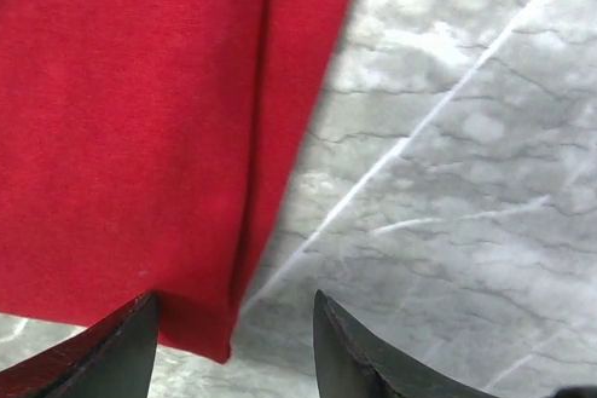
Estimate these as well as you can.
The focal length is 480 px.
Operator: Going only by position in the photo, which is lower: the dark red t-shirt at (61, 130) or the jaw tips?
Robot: the jaw tips
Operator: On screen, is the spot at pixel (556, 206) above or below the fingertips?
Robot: above
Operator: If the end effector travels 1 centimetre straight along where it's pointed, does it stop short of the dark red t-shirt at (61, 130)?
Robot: yes
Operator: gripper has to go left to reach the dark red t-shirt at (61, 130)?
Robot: yes
